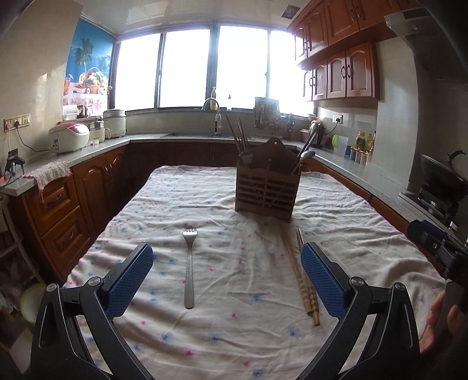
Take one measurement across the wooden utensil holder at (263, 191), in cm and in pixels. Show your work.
Physical size ≈ 14.4 cm
Edges: (236, 184), (296, 195)
Apparent size = √((296 − 236)² + (195 − 184)²) = 61 px
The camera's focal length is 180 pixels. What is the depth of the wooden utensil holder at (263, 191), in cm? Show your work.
Distance from the camera = focal length × physical size ÷ apparent size = 180 × 14.4 ÷ 61 = 42.5 cm
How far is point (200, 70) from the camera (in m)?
1.800
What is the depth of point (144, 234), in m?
0.334
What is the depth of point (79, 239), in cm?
78.8
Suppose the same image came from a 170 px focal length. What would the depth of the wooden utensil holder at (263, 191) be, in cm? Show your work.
Distance from the camera = focal length × physical size ÷ apparent size = 170 × 14.4 ÷ 61 = 40.1 cm
